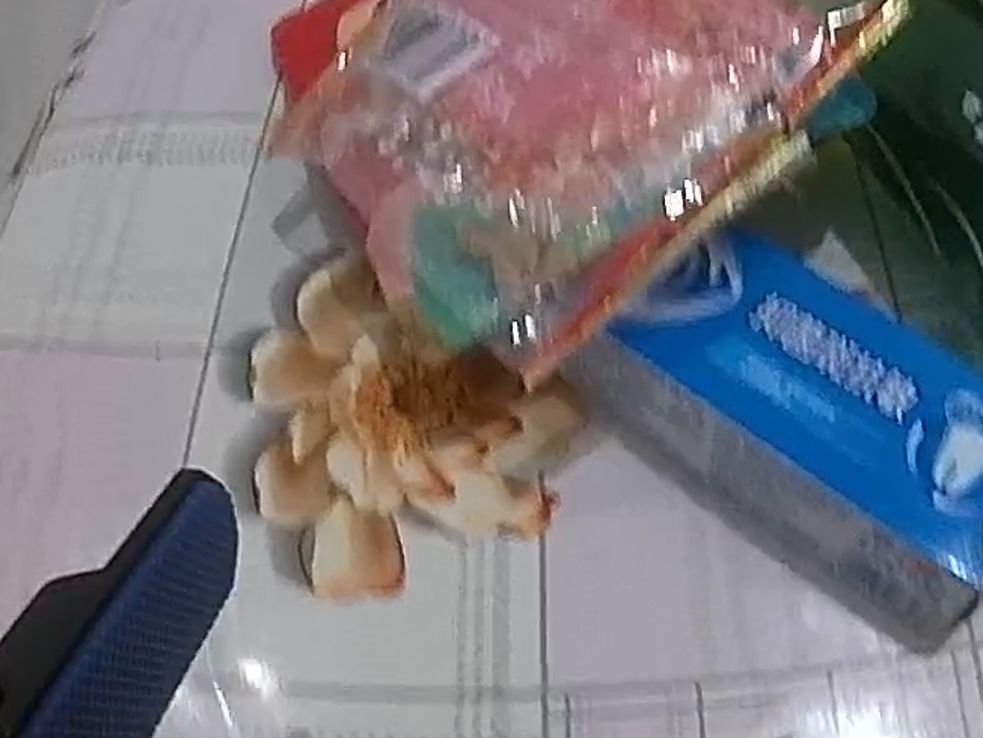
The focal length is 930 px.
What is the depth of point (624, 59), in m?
0.225
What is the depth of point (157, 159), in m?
0.303
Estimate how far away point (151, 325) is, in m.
0.260
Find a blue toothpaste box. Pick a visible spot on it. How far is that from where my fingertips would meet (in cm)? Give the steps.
Where the fingertips would meet: pixel (598, 475), depth: about 13.1 cm
Blue toothpaste box: pixel (863, 452), depth: about 18.7 cm
Ahead = object depth - fingertip depth = 18.7 - 13.1 = 5.6 cm
Right of the fingertips: about 5.6 cm
Down from the fingertips: about 1.1 cm
Total distance = sqrt(ahead^2 + right^2 + down^2) = sqrt(5.6^2 + 5.6^2 + 1.1^2) = 8.0 cm
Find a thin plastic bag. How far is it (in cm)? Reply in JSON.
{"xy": [569, 97], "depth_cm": 22.2}
